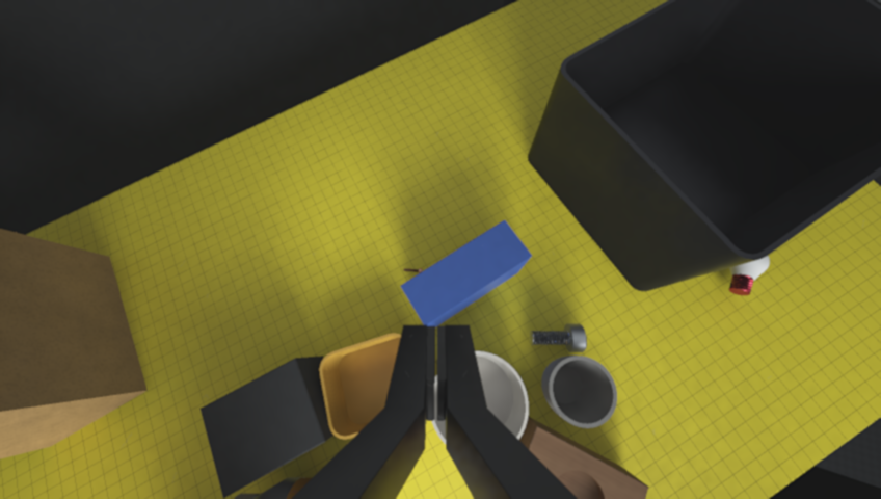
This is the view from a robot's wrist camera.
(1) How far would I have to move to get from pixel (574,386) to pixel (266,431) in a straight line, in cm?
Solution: 23.2
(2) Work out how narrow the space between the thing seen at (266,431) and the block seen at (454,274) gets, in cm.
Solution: 9.2
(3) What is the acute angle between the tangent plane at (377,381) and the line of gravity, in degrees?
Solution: 90
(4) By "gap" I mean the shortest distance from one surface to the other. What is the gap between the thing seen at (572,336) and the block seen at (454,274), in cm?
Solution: 4.7
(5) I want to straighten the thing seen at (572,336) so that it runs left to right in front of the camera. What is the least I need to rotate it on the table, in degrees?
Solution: 0
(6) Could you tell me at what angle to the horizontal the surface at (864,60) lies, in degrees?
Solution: 90
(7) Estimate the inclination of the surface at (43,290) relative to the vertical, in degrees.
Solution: 0
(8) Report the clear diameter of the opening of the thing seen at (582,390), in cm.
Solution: 4.1
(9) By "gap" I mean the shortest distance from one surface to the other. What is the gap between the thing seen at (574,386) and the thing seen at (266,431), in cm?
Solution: 15.6
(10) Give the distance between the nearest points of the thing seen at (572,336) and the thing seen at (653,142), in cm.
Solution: 6.3
